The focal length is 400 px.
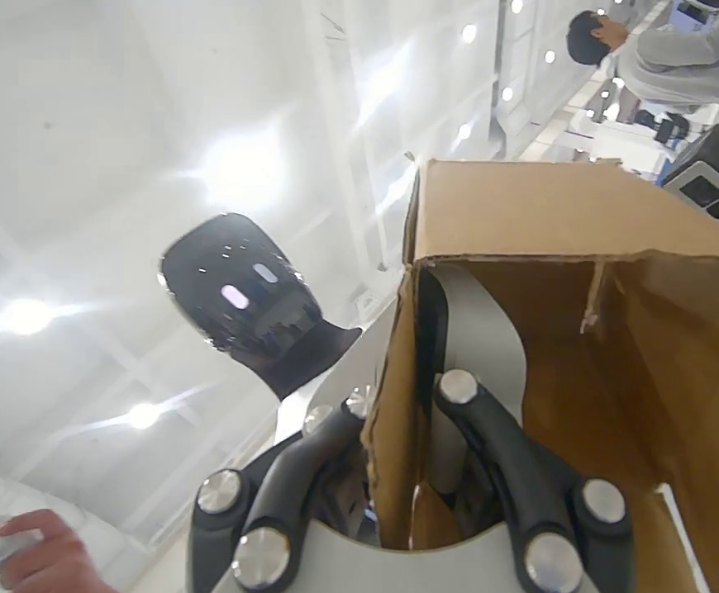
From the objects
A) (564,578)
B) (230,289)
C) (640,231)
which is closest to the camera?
(564,578)

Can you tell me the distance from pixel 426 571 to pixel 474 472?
3.1cm

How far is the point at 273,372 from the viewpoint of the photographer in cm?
53.0

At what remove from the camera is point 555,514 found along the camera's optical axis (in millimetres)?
64

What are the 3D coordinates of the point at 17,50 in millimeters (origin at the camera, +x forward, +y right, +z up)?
(2244, -1939, 1391)

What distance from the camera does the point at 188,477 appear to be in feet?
14.438

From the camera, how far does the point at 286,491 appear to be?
74 mm

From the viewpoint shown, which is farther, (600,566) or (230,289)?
(230,289)

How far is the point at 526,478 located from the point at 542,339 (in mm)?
176

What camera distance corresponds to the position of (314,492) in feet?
0.252

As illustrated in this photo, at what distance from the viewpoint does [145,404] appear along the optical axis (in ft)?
12.474

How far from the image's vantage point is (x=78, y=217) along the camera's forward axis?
282.4 centimetres

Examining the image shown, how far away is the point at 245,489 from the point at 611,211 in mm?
117

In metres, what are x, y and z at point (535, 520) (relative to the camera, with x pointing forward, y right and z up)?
(0.063, 0.030, -0.037)

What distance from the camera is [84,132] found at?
8.639ft

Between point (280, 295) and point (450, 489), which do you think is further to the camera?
point (280, 295)

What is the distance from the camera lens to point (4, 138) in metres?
2.384

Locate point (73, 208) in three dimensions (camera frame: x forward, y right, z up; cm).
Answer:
(277.8, -191.6, 59.7)

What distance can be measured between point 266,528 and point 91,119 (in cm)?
329.1

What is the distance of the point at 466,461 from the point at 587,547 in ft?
0.101

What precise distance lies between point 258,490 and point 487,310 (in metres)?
0.072

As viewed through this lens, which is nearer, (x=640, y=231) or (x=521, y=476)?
(x=521, y=476)

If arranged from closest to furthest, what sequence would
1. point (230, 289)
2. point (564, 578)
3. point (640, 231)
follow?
point (564, 578) < point (640, 231) < point (230, 289)
